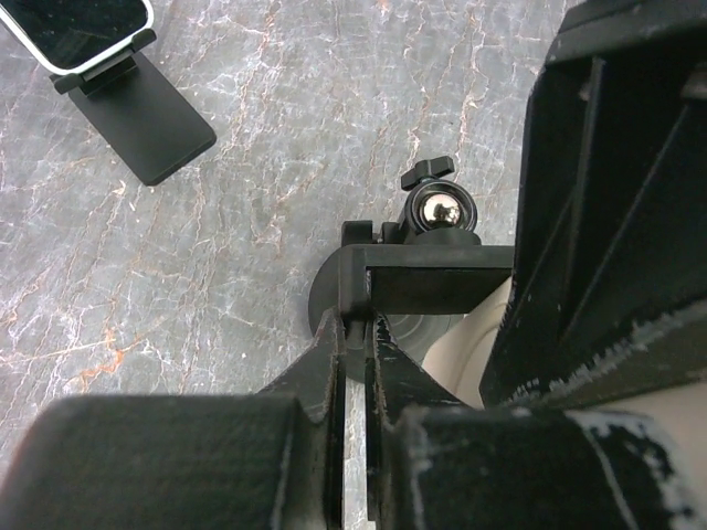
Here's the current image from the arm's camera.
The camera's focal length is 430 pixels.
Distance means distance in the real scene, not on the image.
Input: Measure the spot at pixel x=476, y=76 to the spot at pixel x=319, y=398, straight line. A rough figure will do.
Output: 38 cm
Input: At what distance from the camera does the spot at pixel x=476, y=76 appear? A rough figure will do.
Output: 39 cm
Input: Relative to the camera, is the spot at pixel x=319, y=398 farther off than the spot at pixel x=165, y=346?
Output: No
